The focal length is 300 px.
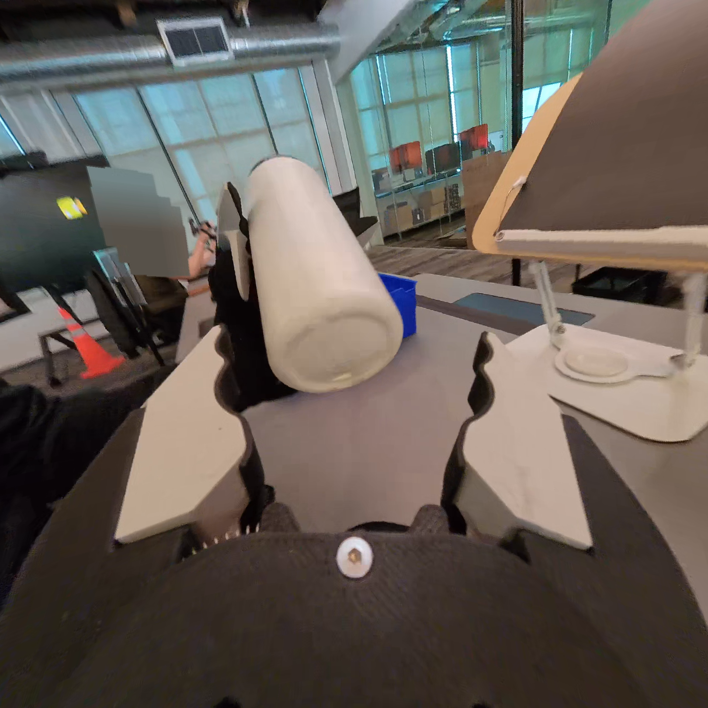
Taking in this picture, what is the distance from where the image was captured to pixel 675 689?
4.0 centimetres

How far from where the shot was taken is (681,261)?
0.760 ft

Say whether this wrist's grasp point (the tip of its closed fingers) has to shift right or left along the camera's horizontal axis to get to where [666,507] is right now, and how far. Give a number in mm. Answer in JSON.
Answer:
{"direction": "right", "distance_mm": 241}

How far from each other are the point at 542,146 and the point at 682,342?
1.015 feet

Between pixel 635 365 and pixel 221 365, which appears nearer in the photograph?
pixel 221 365

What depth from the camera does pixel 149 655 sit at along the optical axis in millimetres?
40

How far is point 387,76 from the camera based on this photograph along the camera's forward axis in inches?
187.41

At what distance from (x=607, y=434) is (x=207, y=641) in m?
0.376

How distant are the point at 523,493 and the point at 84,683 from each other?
2.99 inches

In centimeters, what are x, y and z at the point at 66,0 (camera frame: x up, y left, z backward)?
(322.0, 261.9, -270.3)

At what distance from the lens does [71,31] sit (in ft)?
10.559

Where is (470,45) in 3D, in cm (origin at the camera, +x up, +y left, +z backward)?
(505.0, -190.5, -486.3)

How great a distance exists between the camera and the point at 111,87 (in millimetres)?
3737

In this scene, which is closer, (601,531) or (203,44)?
(601,531)

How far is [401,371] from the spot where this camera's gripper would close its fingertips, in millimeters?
346

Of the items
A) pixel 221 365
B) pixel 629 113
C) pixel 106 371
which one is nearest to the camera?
pixel 221 365

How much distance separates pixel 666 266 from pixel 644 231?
3.4 centimetres

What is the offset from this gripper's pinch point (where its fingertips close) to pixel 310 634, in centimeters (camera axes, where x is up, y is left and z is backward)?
(-5.4, 0.7, 11.1)

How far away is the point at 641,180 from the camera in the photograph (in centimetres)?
27.1

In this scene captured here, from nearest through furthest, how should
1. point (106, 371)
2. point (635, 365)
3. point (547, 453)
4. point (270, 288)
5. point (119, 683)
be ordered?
point (119, 683) → point (547, 453) → point (270, 288) → point (635, 365) → point (106, 371)

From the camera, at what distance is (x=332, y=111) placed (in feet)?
14.991

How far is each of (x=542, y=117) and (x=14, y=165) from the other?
4.053m

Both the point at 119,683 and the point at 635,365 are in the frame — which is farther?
the point at 635,365

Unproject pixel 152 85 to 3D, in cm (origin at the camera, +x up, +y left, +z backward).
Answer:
(352.0, 264.4, -389.7)

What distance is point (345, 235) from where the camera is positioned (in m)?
0.168

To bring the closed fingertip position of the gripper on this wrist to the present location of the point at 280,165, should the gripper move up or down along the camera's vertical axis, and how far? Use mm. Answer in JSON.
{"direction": "up", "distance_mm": 128}

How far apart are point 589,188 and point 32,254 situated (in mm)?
4186
